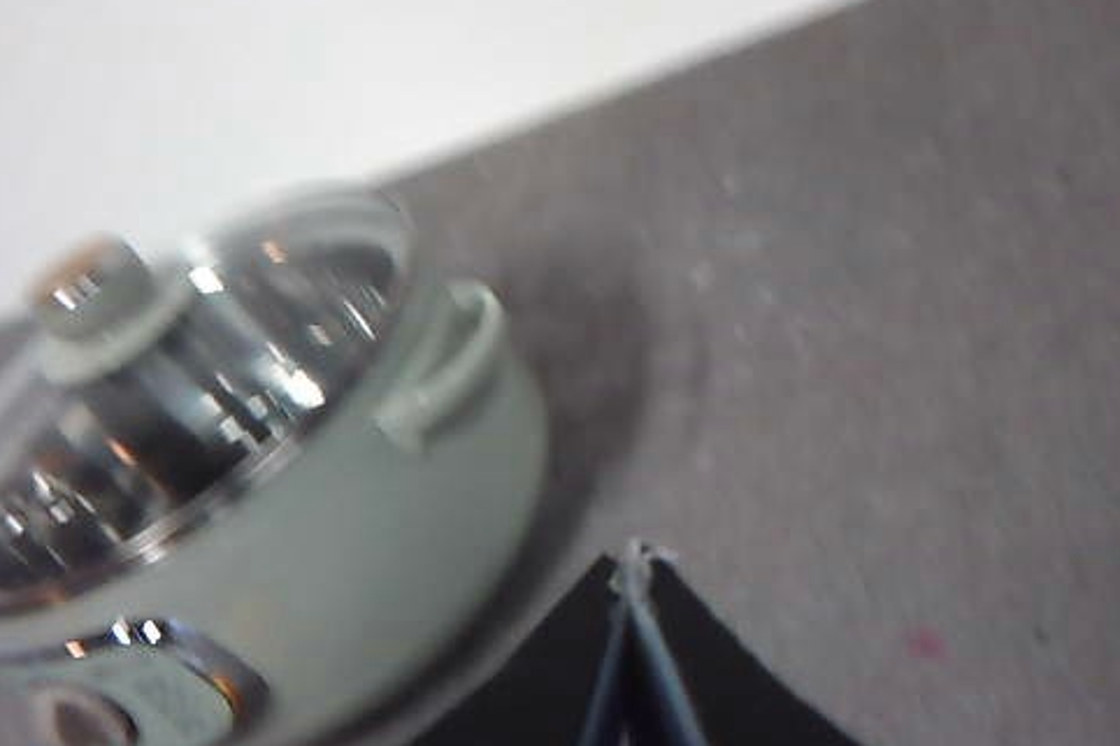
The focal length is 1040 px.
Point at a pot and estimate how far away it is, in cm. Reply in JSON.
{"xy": [275, 521], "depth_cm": 36.6}
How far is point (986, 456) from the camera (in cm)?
40.0
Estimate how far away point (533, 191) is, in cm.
71.7
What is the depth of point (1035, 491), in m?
0.380
